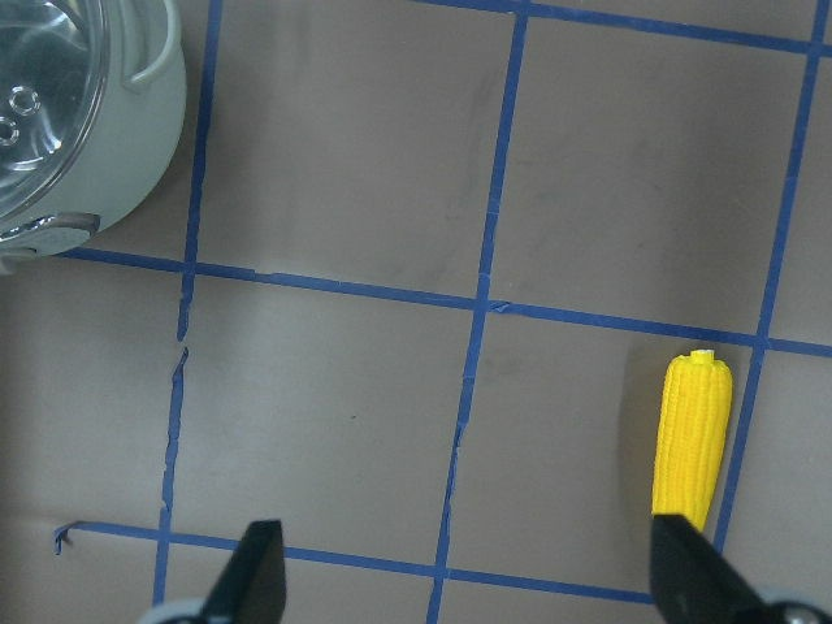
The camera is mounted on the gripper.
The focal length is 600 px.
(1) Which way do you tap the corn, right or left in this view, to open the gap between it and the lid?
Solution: right
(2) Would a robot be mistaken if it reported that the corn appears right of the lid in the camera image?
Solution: no
